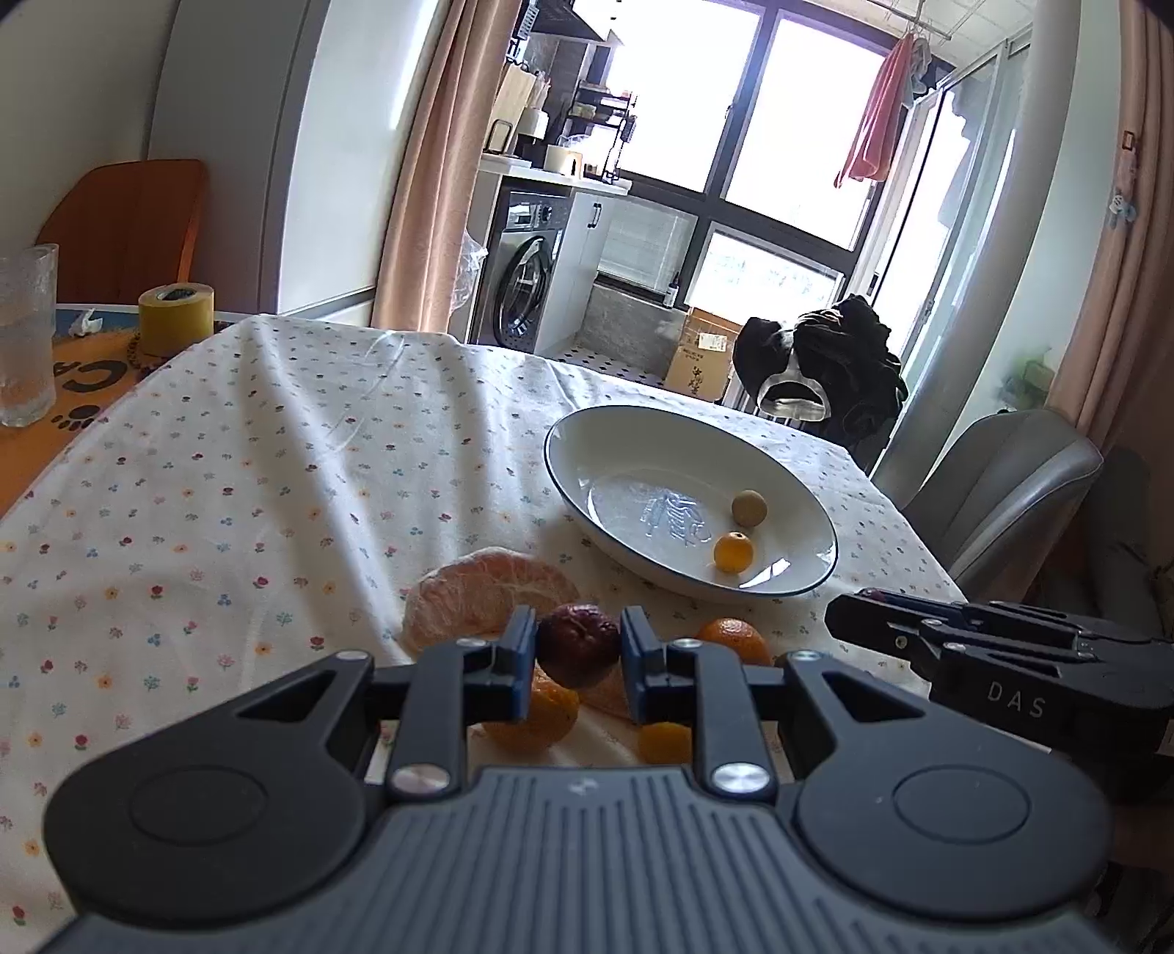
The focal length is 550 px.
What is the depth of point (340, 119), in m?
0.773
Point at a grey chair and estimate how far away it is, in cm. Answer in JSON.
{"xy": [1006, 485], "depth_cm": 92.0}
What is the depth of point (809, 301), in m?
2.614
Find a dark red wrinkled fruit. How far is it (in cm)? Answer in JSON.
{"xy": [578, 644], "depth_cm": 12.8}
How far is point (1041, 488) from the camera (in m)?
0.720
